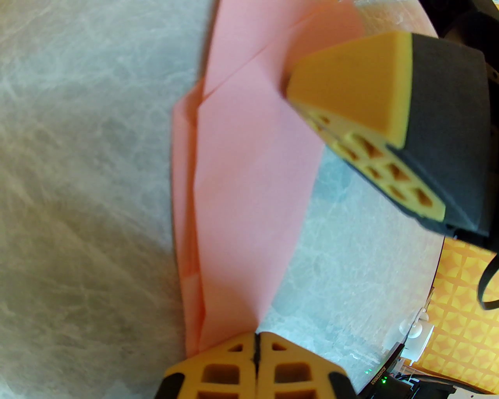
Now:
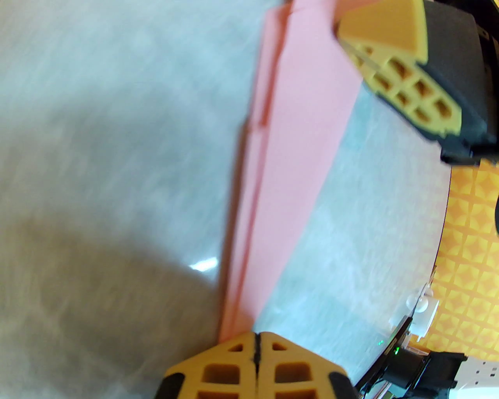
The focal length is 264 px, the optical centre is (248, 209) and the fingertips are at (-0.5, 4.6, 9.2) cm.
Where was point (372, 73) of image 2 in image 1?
[335, 141]
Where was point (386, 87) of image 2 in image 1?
[353, 157]
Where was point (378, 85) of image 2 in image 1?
[344, 153]
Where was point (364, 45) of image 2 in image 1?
[319, 113]
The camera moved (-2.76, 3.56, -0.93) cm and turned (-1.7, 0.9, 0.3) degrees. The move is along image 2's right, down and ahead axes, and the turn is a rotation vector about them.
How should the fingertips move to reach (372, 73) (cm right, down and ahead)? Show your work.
Same point in image 1: (335, 141)
Lens distortion: too large to triangulate
Depth ~ 9.0 cm
Right of the camera ~ 5.3 cm
Down from the camera ~ -5.8 cm
Offset = (right, down, depth) - fingertips = (5.3, -5.8, 9.0) - (-0.5, 4.6, 9.2) = (5.8, -10.4, -0.2) cm
Between the fingers? no
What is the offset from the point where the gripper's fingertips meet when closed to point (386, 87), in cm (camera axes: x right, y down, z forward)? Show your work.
Same point in image 1: (353, 157)
Lens distortion: too large to triangulate
Depth ~ 9.4 cm
Right of the camera ~ 6.1 cm
Down from the camera ~ -5.4 cm
Offset = (right, down, depth) - fingertips = (6.1, -5.4, 9.4) - (-0.5, 4.6, 9.2) = (6.6, -10.0, 0.2) cm
Between the fingers? no
